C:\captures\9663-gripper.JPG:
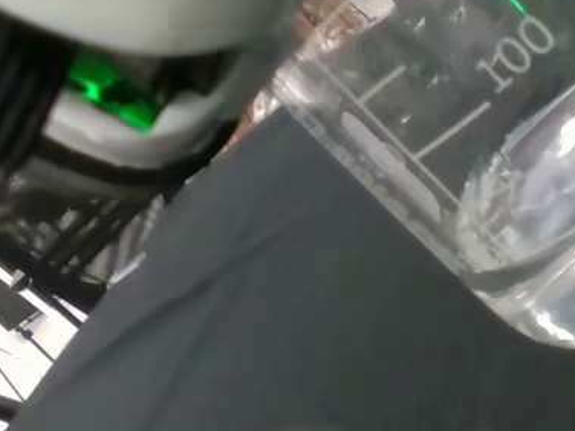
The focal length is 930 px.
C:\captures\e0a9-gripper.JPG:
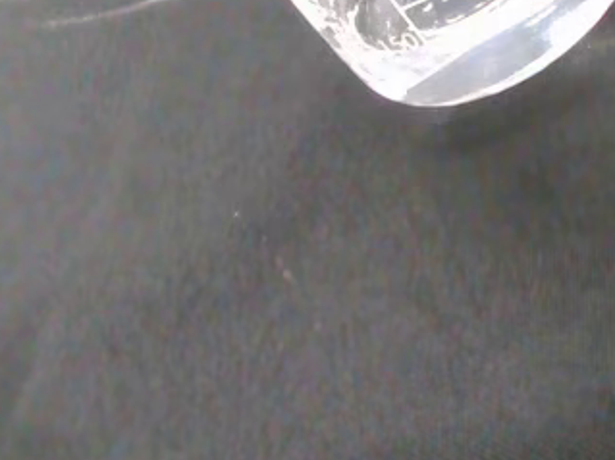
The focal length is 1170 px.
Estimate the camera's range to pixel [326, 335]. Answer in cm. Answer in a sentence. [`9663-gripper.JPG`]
The distance between the lens and pixel [326, 335] is 37.1 cm.
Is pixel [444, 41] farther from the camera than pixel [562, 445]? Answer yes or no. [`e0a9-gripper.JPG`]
Yes
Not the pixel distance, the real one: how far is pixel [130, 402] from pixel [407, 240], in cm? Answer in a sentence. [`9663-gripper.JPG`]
As the crow flies, pixel [130, 402] to pixel [407, 240] is 19.6 cm.
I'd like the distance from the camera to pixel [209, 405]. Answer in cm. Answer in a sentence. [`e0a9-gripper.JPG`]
The image puts pixel [209, 405] at a depth of 20.9 cm.
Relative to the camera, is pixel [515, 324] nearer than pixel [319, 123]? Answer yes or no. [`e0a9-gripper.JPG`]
Yes
